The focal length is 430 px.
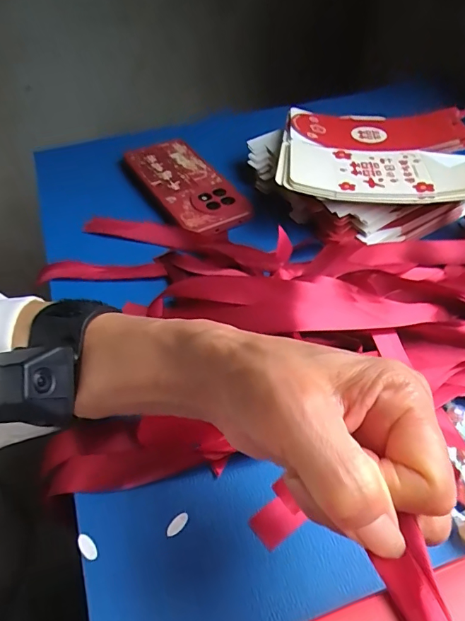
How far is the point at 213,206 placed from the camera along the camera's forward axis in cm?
41.3

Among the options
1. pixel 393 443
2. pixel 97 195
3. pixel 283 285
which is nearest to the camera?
pixel 393 443

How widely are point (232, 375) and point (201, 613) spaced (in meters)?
0.120

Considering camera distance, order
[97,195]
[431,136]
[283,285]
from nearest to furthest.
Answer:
1. [283,285]
2. [431,136]
3. [97,195]

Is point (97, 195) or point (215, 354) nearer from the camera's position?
point (215, 354)

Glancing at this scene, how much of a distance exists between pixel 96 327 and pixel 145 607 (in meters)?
0.135

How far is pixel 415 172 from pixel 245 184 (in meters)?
0.173

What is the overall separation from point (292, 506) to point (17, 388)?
15.4cm

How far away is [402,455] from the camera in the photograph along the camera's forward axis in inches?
5.57

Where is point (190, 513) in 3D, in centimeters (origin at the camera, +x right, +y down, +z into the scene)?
(-2.3, 10.8, 23.0)

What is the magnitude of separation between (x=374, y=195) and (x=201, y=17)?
0.513 meters

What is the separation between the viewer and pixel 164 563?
0.698 ft

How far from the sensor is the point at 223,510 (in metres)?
0.233

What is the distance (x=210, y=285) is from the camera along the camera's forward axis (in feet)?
0.920

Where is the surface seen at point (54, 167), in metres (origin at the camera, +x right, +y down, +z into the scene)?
(-0.217, -0.174, 0.522)

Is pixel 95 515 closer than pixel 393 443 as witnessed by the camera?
No

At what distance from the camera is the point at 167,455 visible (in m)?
0.238

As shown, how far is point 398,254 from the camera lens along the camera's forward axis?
363 millimetres

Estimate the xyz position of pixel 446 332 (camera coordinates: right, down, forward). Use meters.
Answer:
(0.146, 0.015, 0.293)

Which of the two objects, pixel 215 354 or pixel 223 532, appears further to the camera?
pixel 223 532

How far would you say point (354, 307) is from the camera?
292 mm

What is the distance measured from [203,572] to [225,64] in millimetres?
954

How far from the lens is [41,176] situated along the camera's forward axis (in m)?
0.538
